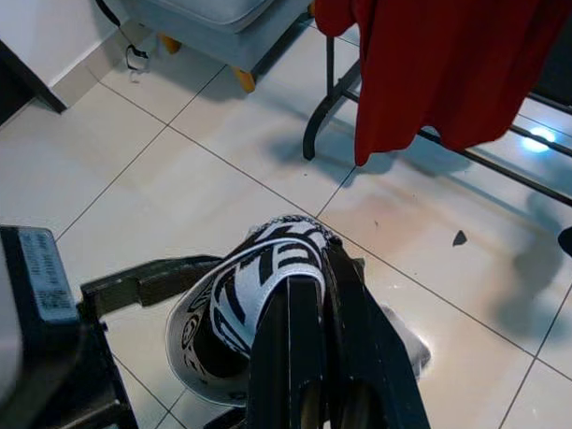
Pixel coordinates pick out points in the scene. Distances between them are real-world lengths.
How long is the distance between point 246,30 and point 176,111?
0.40 meters

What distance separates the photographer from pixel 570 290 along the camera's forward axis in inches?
29.96

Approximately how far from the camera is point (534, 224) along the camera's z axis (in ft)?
2.71

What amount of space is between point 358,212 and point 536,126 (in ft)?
1.58

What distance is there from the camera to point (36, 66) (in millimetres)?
1011

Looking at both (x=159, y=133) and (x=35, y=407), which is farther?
(x=159, y=133)

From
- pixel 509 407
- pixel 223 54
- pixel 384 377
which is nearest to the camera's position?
pixel 384 377

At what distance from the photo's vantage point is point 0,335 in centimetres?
7.4

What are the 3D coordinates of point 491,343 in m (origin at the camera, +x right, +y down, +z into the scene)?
(0.411, 0.258, 0.747)

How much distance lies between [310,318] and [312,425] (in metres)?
0.02

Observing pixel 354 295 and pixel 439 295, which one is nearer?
pixel 354 295

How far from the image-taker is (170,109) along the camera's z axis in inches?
44.54

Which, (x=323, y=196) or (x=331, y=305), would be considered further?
(x=323, y=196)

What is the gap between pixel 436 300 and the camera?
0.80m

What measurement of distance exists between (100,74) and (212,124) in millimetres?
421

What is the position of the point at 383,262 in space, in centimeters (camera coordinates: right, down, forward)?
(22.1, 10.7, 84.9)

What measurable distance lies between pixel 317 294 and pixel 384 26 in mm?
543

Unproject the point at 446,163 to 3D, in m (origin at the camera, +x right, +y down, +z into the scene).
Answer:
(0.397, -0.128, 0.922)

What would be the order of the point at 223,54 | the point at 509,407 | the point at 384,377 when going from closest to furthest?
the point at 384,377 < the point at 509,407 < the point at 223,54

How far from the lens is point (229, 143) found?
41.01 inches

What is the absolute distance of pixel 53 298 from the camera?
0.09m

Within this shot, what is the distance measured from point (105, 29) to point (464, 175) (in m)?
1.09

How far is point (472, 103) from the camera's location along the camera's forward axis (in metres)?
0.63
